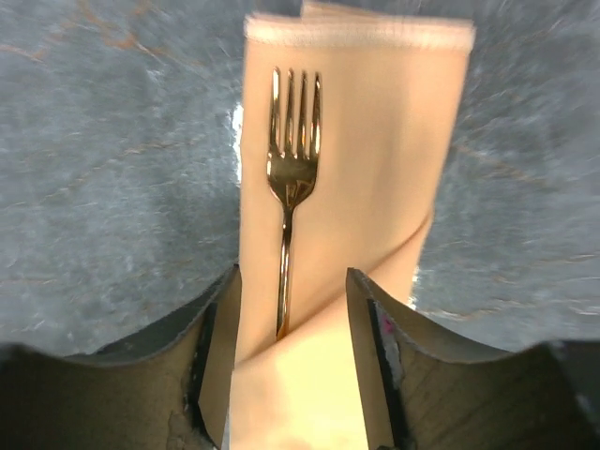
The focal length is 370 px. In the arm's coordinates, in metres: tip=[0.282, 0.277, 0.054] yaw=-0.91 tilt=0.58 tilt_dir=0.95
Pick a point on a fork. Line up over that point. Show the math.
Fork: pixel (292, 166)
Spot straight below the gripper: (305, 248)
Error right in the image ≈ -0.006 m
Error up in the image ≈ 0.040 m
Image right, in the arm's axes = (cos(yaw), sin(yaw)) = (cos(-0.91), sin(-0.91)) = (0.614, -0.790)
Image up, in the arm's axes = (-sin(yaw), cos(yaw)) = (0.790, 0.614)
Move = error right × image right + error up × image up = -0.006 × (0.614, -0.790) + 0.040 × (0.790, 0.614) = (0.028, 0.029) m
New position = tip + move = (0.282, 0.277) + (0.028, 0.029) = (0.310, 0.306) m
Length of the move = √(0.028² + 0.029²) = 0.040 m
Lined up to begin with (within 0.02 m)? 0.040 ≥ 0.02, so no
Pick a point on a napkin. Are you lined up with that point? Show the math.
Napkin: pixel (392, 70)
Spot straight below the gripper: (305, 248)
Error right in the image ≈ 0.035 m
Error up in the image ≈ 0.079 m
Image right, in the arm's axes = (cos(yaw), sin(yaw)) = (cos(-0.91), sin(-0.91)) = (0.614, -0.790)
Image up, in the arm's axes = (-sin(yaw), cos(yaw)) = (0.790, 0.614)
Move = error right × image right + error up × image up = 0.035 × (0.614, -0.790) + 0.079 × (0.790, 0.614) = (0.084, 0.021) m
New position = tip + move = (0.282, 0.277) + (0.084, 0.021) = (0.366, 0.298) m
Length of the move = √(0.084² + 0.021²) = 0.087 m
Lined up (within 0.02 m)? 0.087 ≥ 0.02, so no
